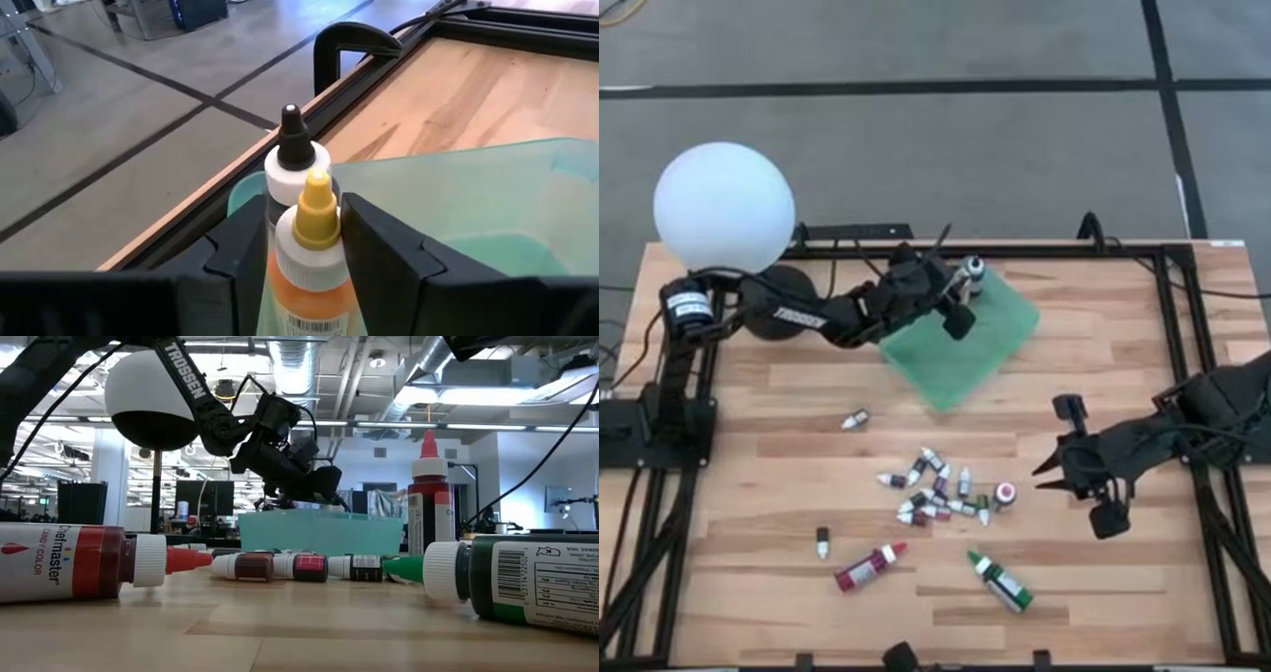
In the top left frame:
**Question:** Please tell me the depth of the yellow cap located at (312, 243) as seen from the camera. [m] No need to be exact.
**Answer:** ~0.10 m.

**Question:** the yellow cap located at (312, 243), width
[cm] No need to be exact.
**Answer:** ~1 cm.

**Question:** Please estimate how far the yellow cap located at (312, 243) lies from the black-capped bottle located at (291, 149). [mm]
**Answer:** ~36 mm.

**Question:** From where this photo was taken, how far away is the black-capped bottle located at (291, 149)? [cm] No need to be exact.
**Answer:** ~12 cm.

